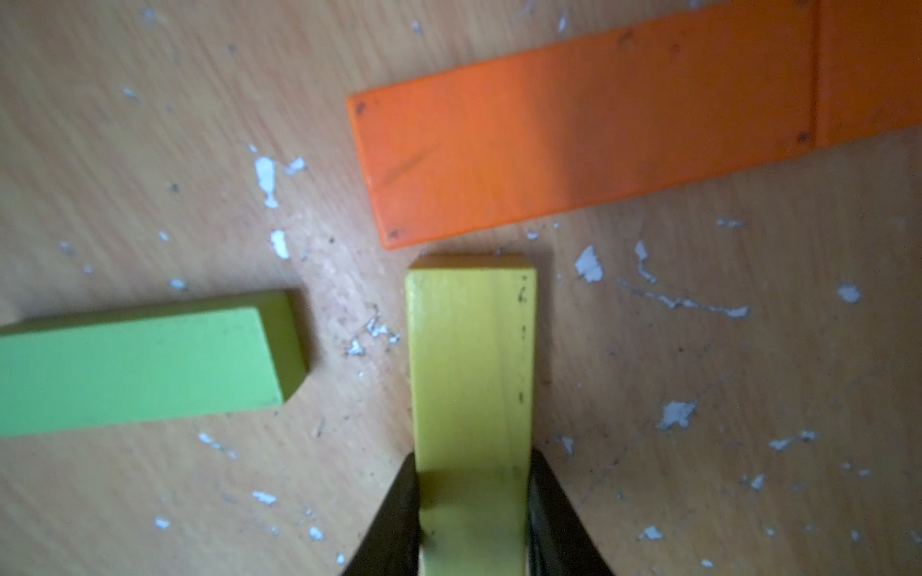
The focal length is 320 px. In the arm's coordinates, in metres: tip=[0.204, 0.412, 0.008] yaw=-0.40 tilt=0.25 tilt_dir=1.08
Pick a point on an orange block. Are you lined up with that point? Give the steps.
Orange block: pixel (575, 138)
Spot straight below the gripper: (465, 470)
Gap right in the image ≈ 0.022 m
Gap up in the image ≈ 0.083 m
Image right, in the arm's axes = (cos(yaw), sin(yaw)) = (cos(-0.40), sin(-0.40)) = (0.921, -0.389)
Image up, in the arm's axes = (-sin(yaw), cos(yaw)) = (0.389, 0.921)
Move = gap right * image right + gap up * image up = 0.022 * (0.921, -0.389) + 0.083 * (0.389, 0.921) = (0.053, 0.068) m
New position = tip + move = (0.204, 0.412) + (0.053, 0.068) = (0.257, 0.480) m
Length of the move = sqrt(0.053^2 + 0.068^2) = 0.086 m
Lined up (within 0.02 m)? 0.086 >= 0.02, so no
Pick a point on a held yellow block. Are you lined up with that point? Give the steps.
Held yellow block: pixel (471, 360)
Spot straight below the gripper: (465, 470)
Gap right in the image ≈ 0.001 m
Gap up in the image ≈ 0.038 m
Image right, in the arm's axes = (cos(yaw), sin(yaw)) = (cos(-0.40), sin(-0.40)) = (0.921, -0.389)
Image up, in the arm's axes = (-sin(yaw), cos(yaw)) = (0.389, 0.921)
Move = gap right * image right + gap up * image up = 0.001 * (0.921, -0.389) + 0.038 * (0.389, 0.921) = (0.016, 0.035) m
New position = tip + move = (0.204, 0.412) + (0.016, 0.035) = (0.220, 0.447) m
Length of the move = sqrt(0.016^2 + 0.035^2) = 0.038 m
Lined up (within 0.02 m)? 0.038 >= 0.02, so no
